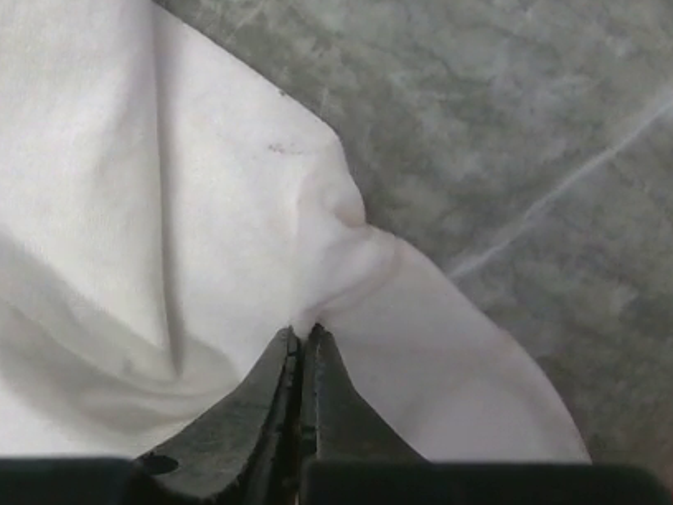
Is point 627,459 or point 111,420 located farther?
point 627,459

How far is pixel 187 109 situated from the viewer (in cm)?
13.4

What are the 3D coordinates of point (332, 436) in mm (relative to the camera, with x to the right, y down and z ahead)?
(-1, 24, 84)

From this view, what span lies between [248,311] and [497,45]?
0.081 m

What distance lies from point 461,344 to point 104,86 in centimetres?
10.0

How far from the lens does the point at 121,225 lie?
0.453ft

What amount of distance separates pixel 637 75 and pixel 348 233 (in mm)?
75

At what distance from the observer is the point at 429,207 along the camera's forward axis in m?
0.151

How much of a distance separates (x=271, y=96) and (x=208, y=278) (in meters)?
0.043

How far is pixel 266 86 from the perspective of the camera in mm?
134

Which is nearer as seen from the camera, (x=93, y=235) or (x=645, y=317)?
(x=93, y=235)

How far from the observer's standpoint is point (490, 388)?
0.168 m

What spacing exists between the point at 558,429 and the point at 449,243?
0.063 m

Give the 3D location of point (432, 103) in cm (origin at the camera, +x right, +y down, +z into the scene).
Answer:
(2.1, -3.3, 14.3)

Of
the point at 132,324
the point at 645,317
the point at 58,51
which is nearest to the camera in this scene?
the point at 58,51

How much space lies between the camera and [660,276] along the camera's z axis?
168 millimetres

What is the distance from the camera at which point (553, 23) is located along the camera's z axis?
0.141m

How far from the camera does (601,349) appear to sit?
0.566 ft

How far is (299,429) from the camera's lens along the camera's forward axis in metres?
0.088

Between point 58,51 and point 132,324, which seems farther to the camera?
point 132,324

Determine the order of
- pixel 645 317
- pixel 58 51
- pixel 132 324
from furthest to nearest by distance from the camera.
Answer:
pixel 645 317 → pixel 132 324 → pixel 58 51

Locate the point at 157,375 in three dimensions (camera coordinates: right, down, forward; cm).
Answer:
(-4.3, 2.9, 15.4)

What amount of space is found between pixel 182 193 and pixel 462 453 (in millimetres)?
99
